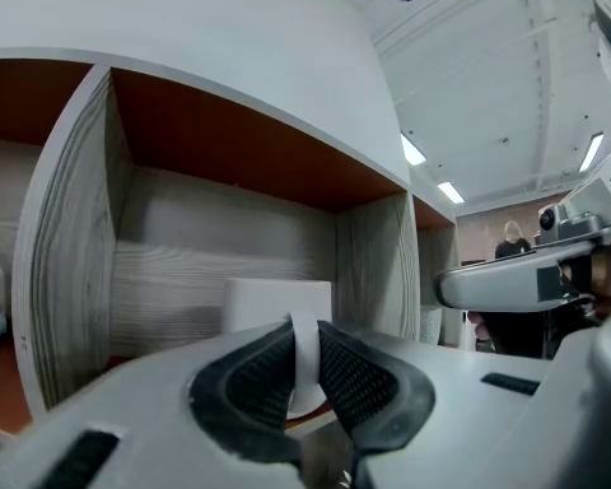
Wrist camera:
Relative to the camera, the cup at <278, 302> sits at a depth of five inches.
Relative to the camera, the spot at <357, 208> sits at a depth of eleven inches.
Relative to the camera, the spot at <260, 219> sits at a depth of ten inches.
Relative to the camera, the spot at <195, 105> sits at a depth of four inches.
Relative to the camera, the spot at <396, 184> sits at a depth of eight inches.
